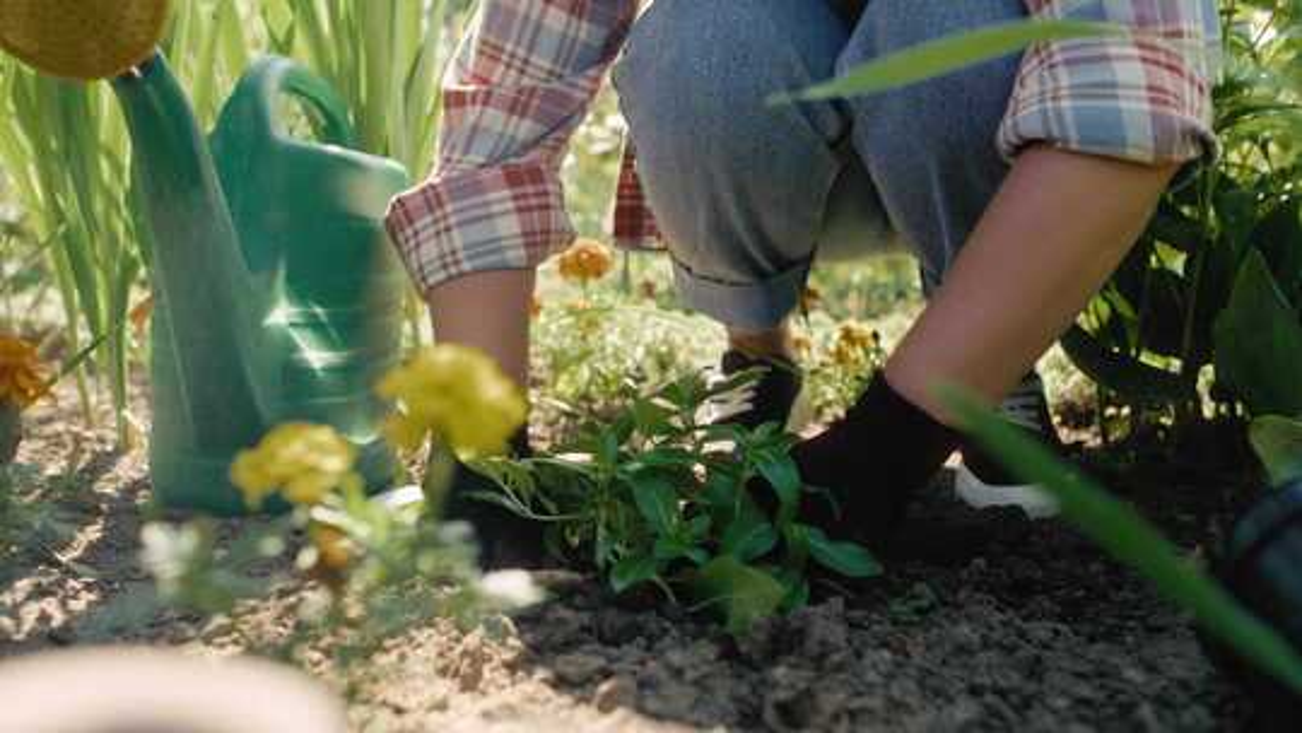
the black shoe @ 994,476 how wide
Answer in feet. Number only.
0.3
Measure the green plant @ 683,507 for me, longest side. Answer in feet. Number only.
1.0
